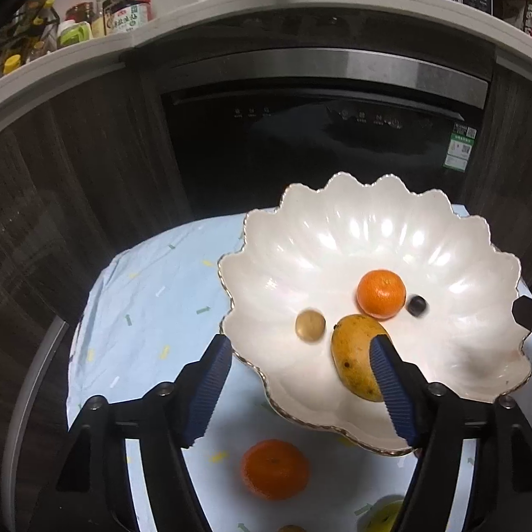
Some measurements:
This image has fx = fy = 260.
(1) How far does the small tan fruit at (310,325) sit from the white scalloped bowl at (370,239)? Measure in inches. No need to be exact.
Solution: 5
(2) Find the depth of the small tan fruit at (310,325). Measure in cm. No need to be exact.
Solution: 21
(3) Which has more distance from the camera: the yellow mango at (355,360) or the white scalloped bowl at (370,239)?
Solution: white scalloped bowl
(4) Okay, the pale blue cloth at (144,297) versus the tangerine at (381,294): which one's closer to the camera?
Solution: tangerine
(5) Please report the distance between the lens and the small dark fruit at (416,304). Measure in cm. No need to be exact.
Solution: 23
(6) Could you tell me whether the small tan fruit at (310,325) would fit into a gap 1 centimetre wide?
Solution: Nope.
